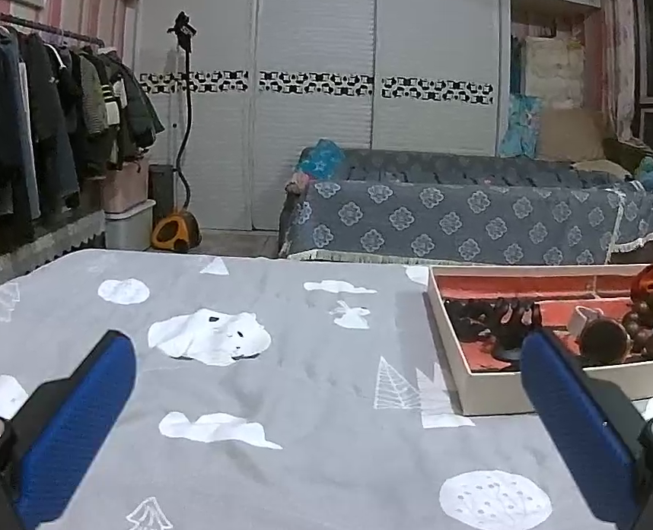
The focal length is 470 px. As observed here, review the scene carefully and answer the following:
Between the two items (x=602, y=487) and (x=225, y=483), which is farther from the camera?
(x=225, y=483)

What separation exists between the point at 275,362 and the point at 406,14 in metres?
3.531

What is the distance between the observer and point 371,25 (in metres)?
3.241

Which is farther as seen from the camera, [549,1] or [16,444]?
[549,1]

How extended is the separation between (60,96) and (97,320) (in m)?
1.697

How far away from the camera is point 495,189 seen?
63.29 inches

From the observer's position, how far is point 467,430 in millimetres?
292

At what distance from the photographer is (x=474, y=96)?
339.4cm

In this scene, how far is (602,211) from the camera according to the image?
161.8 cm

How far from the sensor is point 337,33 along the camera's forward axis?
326.6cm

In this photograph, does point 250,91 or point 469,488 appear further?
point 250,91

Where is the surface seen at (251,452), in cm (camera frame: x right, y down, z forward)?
(-4.4, 11.5, 26.6)

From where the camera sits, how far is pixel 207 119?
345.1 centimetres

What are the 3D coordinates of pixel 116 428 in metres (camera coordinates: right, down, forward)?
(-0.133, 0.110, 0.269)

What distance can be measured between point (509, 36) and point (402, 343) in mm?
3677

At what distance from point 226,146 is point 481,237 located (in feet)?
8.016

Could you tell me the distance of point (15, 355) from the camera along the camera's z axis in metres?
0.324
